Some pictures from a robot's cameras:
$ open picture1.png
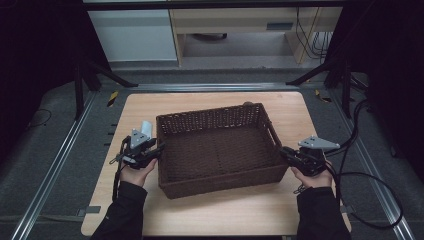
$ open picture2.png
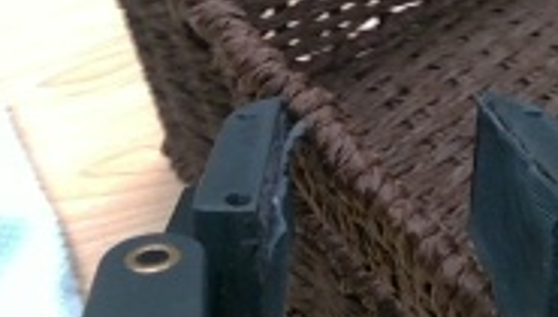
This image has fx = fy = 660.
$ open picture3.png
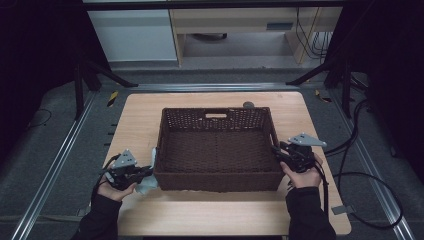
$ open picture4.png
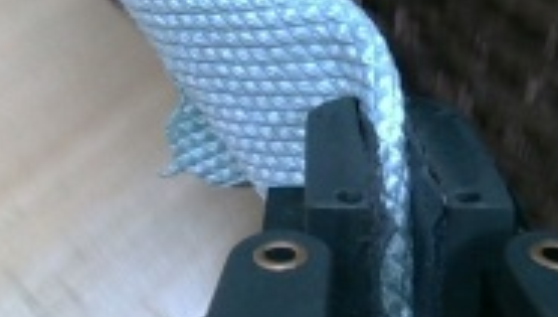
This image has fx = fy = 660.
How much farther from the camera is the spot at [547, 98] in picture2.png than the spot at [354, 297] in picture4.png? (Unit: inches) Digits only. 7
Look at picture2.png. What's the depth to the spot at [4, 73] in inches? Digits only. 11
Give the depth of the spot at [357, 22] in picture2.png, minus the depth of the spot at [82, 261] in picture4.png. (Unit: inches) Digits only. 3
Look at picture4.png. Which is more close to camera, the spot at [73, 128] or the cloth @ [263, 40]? cloth @ [263, 40]
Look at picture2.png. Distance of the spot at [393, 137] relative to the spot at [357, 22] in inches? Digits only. 2
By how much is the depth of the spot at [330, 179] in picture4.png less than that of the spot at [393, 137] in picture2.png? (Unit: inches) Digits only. 6
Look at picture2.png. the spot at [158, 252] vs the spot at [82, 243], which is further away spot at [82, 243]
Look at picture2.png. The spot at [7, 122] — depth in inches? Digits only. 11
